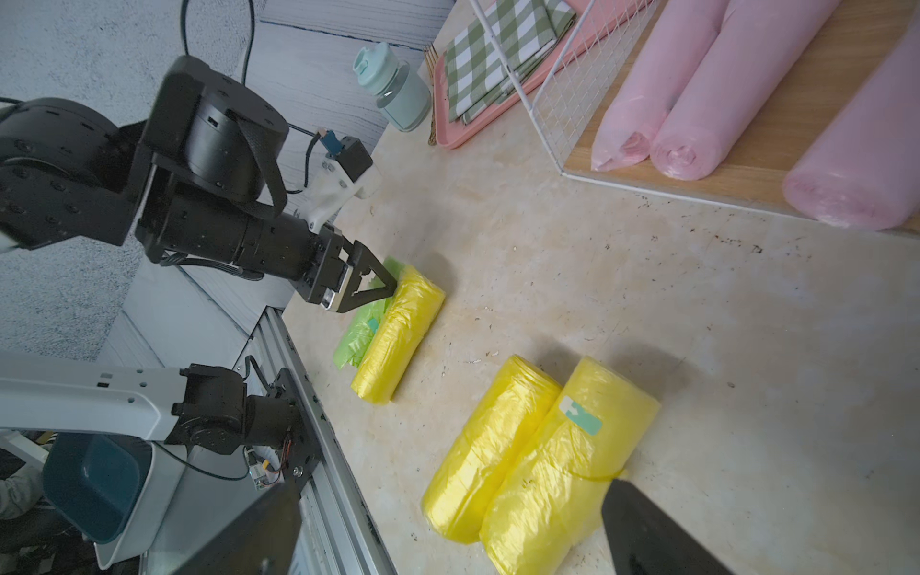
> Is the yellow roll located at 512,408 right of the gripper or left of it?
Right.
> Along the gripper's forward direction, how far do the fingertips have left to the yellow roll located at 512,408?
About 11.2 cm.
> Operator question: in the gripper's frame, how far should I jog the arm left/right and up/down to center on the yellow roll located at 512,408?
Right: 4.0 cm, then down: 7.6 cm.
